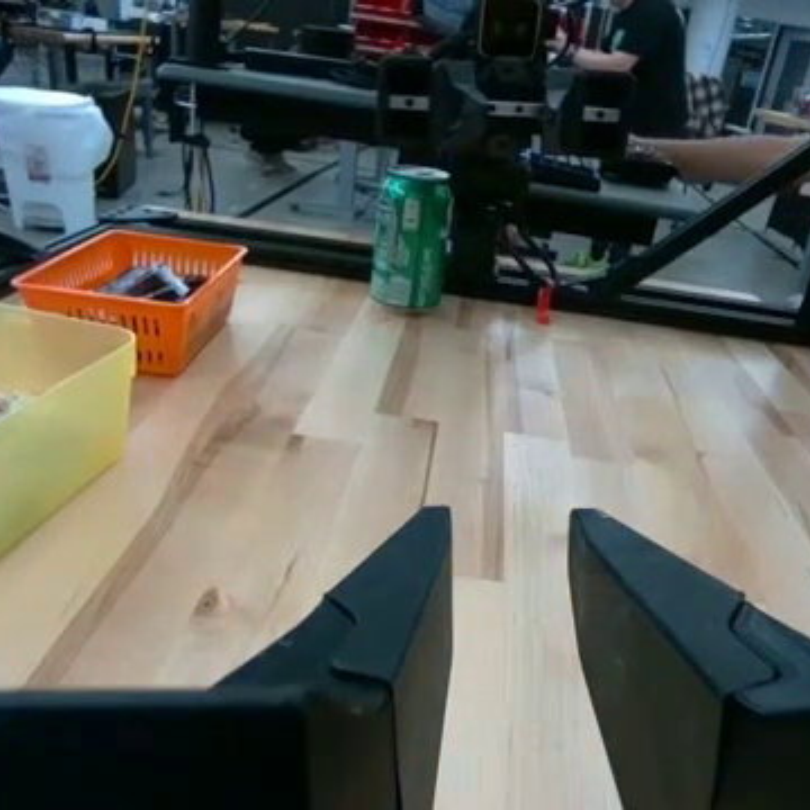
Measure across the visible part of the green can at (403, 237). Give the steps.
Physical span: about 6.1 cm
Endpoints: (377, 235), (446, 242)
Apparent span = sqrt((446 - 377)^2 + (242 - 235)^2) = 69 px
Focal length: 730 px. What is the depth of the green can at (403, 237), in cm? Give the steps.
Depth = focal length * physical span / apparent span = 730 * 6.1 / 69 = 64.5 cm
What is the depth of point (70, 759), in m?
0.035
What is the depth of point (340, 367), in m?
0.542
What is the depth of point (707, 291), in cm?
81.1
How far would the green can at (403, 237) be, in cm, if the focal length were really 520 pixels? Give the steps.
Depth = focal length * physical span / apparent span = 520 * 6.1 / 69 = 46.0 cm
